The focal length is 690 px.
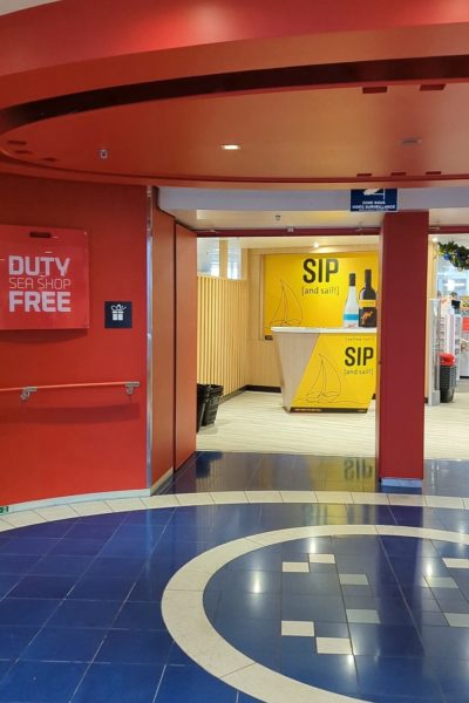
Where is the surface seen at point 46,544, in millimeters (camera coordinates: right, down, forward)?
(-1460, 1497, 5355)

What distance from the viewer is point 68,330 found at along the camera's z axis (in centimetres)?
631

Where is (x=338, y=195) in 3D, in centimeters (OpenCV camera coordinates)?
(102, -154, 679)

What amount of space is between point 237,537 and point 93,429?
6.00ft

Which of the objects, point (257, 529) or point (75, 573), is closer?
point (75, 573)

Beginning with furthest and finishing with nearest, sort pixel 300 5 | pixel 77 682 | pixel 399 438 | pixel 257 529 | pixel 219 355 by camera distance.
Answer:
pixel 219 355 → pixel 399 438 → pixel 257 529 → pixel 77 682 → pixel 300 5

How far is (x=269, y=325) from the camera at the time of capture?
47.5ft

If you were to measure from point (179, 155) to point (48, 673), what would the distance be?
11.6 feet

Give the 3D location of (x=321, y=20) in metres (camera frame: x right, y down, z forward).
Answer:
(0.36, -1.36, 2.83)

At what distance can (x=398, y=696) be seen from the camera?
3291 mm

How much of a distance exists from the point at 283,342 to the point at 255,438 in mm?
2840

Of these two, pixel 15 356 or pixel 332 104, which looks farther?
pixel 15 356

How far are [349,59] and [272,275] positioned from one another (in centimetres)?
1124

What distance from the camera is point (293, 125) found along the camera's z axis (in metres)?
4.28

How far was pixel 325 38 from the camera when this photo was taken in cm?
288

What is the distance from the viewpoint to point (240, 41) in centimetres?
294

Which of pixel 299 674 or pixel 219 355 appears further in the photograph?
pixel 219 355

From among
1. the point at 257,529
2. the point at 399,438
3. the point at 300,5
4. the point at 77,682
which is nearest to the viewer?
the point at 300,5

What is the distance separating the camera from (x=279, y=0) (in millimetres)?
2906

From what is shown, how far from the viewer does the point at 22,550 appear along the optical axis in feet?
17.1

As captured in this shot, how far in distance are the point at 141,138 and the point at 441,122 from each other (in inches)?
76.4

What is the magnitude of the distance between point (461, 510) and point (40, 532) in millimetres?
3721

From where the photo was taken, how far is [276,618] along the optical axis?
4.10 m
